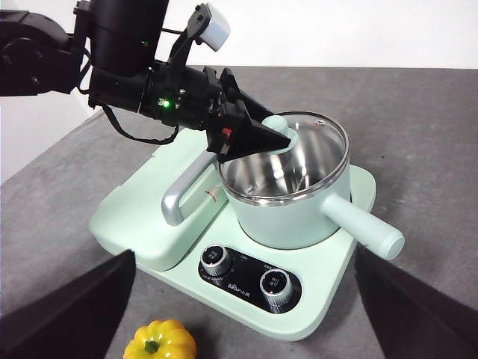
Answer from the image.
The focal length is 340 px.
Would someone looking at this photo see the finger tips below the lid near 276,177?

yes

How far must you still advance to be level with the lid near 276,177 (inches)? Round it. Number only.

12

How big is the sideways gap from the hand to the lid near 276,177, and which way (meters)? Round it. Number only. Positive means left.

-0.04

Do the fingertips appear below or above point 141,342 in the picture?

above

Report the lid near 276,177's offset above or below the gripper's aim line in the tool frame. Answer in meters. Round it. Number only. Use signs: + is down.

0.08

